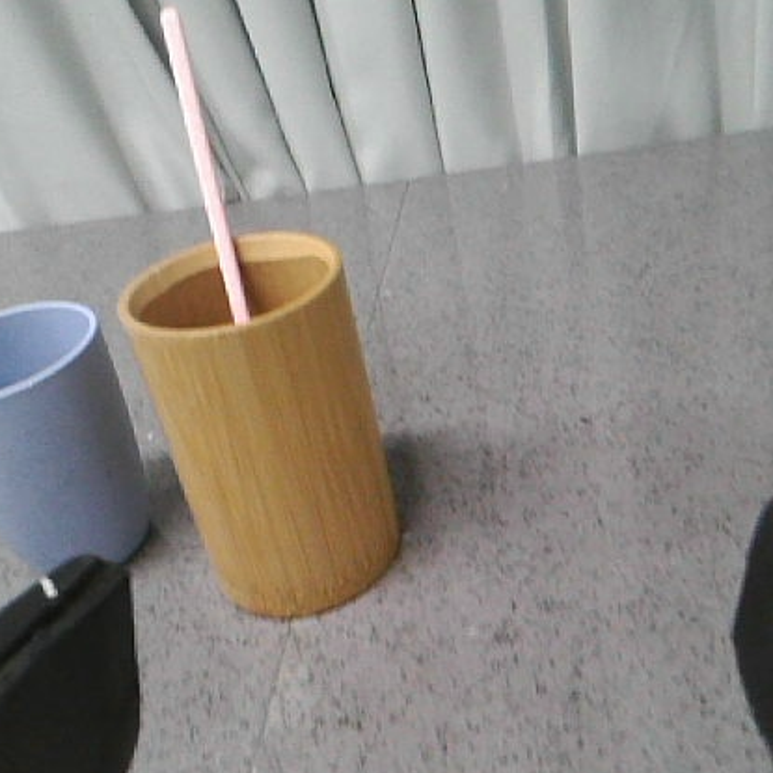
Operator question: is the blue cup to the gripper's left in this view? yes
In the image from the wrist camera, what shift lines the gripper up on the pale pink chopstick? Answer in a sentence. The sideways and vertical offset from the gripper's axis to the pale pink chopstick is 0.094 m left and 0.069 m up.
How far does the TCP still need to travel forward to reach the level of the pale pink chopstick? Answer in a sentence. Measured along the approach axis, the fingertips are short of the pale pink chopstick by 0.263 m.
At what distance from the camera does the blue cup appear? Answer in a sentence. The estimated depth of the blue cup from the camera is 0.340 m.
